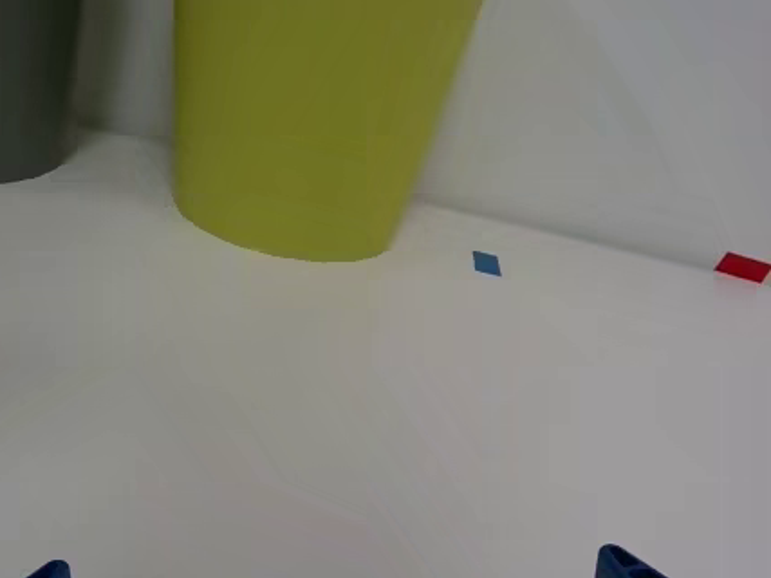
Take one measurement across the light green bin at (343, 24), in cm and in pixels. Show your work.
Actual size ≈ 17.0 cm
Opposite edges: (176, 24), (472, 24)
Apparent size = 472 − 176 = 296 px
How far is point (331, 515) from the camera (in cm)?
26.0
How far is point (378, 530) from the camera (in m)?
0.259
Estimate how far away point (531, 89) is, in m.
0.549
